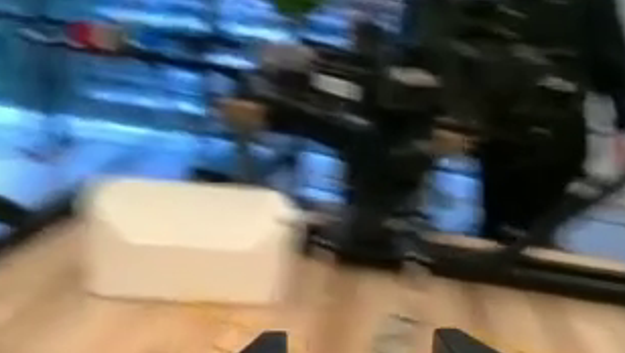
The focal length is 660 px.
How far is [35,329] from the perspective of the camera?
1.677 feet

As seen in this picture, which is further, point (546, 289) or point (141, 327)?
point (546, 289)

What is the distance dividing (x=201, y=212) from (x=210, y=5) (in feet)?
13.217

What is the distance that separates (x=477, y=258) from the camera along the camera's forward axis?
0.768m

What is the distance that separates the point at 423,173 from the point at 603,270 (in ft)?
0.890

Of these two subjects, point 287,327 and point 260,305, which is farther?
point 260,305

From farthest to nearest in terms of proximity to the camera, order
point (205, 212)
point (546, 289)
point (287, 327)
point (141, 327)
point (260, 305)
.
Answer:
point (546, 289) → point (205, 212) → point (260, 305) → point (287, 327) → point (141, 327)

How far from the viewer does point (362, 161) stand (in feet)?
2.505

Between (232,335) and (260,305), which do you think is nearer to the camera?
(232,335)

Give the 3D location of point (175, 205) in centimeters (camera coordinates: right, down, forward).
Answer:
(-14.3, 3.2, 68.7)

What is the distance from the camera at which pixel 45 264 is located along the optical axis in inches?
25.18

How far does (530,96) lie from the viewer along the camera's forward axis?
58.5cm

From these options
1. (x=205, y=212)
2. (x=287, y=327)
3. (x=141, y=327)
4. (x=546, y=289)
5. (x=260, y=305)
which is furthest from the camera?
(x=546, y=289)

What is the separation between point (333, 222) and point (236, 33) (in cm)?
387.8

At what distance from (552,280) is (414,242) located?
0.538 feet

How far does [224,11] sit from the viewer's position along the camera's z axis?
4.509m

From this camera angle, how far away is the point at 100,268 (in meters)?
0.582

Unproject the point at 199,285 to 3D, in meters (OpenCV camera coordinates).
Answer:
(-0.103, 0.100, 0.593)

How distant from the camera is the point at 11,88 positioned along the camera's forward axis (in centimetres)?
468.7

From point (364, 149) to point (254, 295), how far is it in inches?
9.43

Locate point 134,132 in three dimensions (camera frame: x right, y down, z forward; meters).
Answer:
(-1.246, -0.296, 4.657)

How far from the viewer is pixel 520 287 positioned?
75.7 centimetres

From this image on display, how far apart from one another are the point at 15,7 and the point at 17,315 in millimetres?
4627
